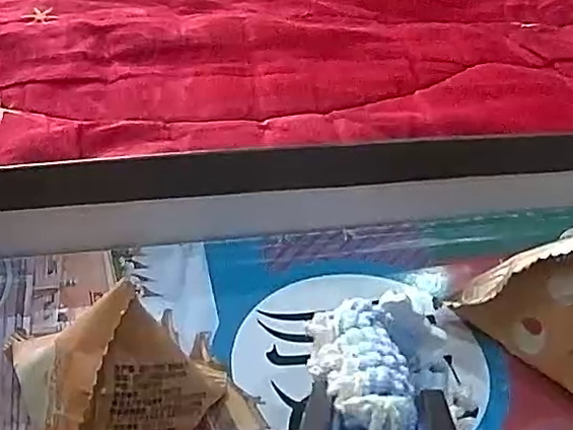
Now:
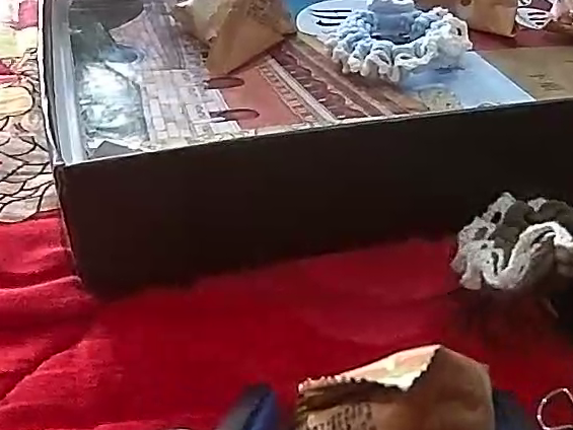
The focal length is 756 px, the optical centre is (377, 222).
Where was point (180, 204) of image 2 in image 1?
out of view
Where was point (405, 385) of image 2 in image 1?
out of view
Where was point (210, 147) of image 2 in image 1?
out of view
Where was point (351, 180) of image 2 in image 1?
out of view
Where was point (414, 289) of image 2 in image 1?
out of view
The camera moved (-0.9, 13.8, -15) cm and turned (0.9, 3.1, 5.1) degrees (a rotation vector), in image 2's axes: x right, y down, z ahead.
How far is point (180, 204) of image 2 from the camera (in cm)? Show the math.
In image 1: out of view, so can't triangulate
Depth ≈ 18.8 cm
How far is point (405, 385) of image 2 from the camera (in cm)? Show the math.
In image 1: out of view, so can't triangulate
Depth ≈ 12.0 cm
